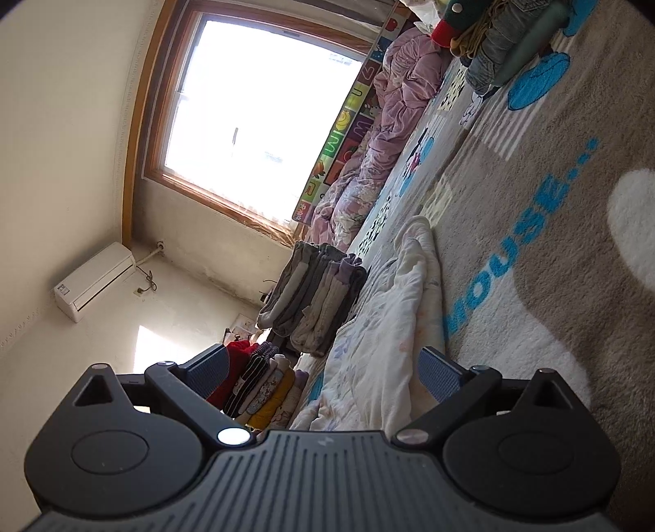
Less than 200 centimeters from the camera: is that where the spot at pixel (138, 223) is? no
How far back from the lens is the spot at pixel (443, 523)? around 3.2 centimeters
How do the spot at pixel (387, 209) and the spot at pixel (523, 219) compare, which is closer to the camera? the spot at pixel (523, 219)
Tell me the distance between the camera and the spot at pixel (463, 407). around 6.4 centimeters
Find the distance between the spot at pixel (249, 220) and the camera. around 225.1 centimeters
